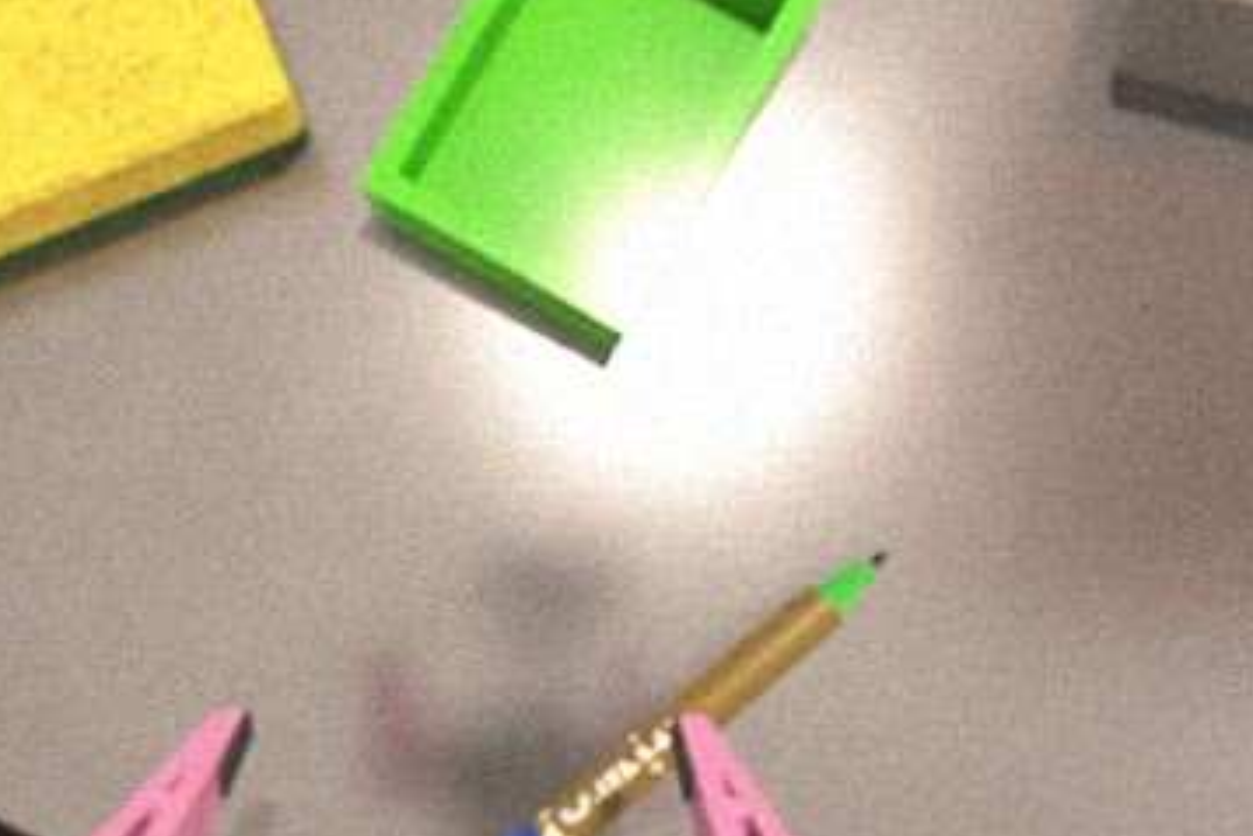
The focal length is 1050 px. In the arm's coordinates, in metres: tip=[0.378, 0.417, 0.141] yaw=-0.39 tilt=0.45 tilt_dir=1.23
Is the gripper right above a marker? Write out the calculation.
Marker: pixel (649, 743)
Going straight down, the gripper lands at: (487, 683)
Error right in the picture ≈ 0.035 m
Error up in the picture ≈ -0.012 m
Picture right, in the arm's axes = (cos(yaw), sin(yaw)) = (cos(-0.39), sin(-0.39)) = (0.925, -0.380)
Picture up, in the arm's axes = (-sin(yaw), cos(yaw)) = (0.380, 0.925)
Move = error right × picture right + error up × picture up = 0.035 × (0.925, -0.380) + (-0.012) × (0.380, 0.925) = (0.028, -0.024) m
Goal = tip + move = (0.378, 0.417) + (0.028, -0.024) = (0.406, 0.393) m
Distance to move = √(0.028² + (-0.024)²) = 0.037 m
Lined up (within 0.02 m)? 0.037 ≥ 0.02, so no
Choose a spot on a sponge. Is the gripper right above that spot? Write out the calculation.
Sponge: pixel (29, 71)
Going straight down, the gripper lands at: (487, 683)
Error right in the picture ≈ -0.100 m
Error up in the picture ≈ 0.132 m
Picture right, in the arm's axes = (cos(yaw), sin(yaw)) = (cos(-0.39), sin(-0.39)) = (0.925, -0.380)
Picture up, in the arm's axes = (-sin(yaw), cos(yaw)) = (0.380, 0.925)
Move = error right × picture right + error up × picture up = -0.100 × (0.925, -0.380) + 0.132 × (0.380, 0.925) = (-0.042, 0.160) m
Goal = tip + move = (0.378, 0.417) + (-0.042, 0.160) = (0.336, 0.577) m
Distance to move = √((-0.042)² + 0.160²) = 0.165 m
Lined up (within 0.02 m)? 0.165 ≥ 0.02, so no
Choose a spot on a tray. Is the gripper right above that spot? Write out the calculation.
Tray: pixel (593, 92)
Going straight down, the gripper lands at: (487, 683)
Error right in the picture ≈ 0.023 m
Error up in the picture ≈ 0.137 m
Picture right, in the arm's axes = (cos(yaw), sin(yaw)) = (cos(-0.39), sin(-0.39)) = (0.925, -0.380)
Picture up, in the arm's axes = (-sin(yaw), cos(yaw)) = (0.380, 0.925)
Move = error right × picture right + error up × picture up = 0.023 × (0.925, -0.380) + 0.137 × (0.380, 0.925) = (0.073, 0.118) m
Goal = tip + move = (0.378, 0.417) + (0.073, 0.118) = (0.451, 0.535) m
Distance to move = √(0.073² + 0.118²) = 0.139 m
Lined up (within 0.02 m)? 0.139 ≥ 0.02, so no
